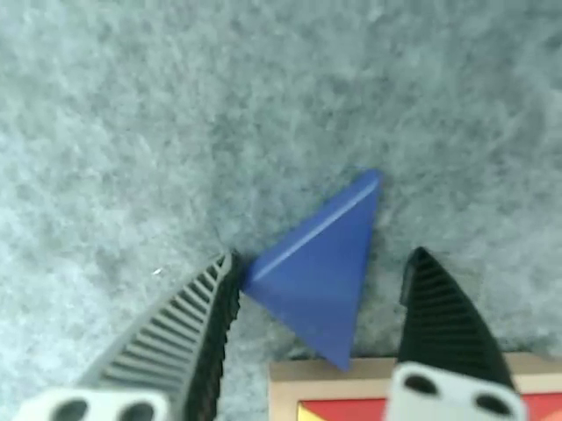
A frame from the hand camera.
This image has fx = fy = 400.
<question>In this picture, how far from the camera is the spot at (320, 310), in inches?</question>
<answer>I'd estimate 4.4in.</answer>
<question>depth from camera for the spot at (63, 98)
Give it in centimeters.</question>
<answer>Depth: 9.1cm.</answer>
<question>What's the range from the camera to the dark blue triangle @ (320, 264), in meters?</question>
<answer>0.106m, roughly.</answer>
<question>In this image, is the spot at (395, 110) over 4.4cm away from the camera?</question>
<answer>yes</answer>
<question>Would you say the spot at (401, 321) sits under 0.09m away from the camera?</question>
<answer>no</answer>
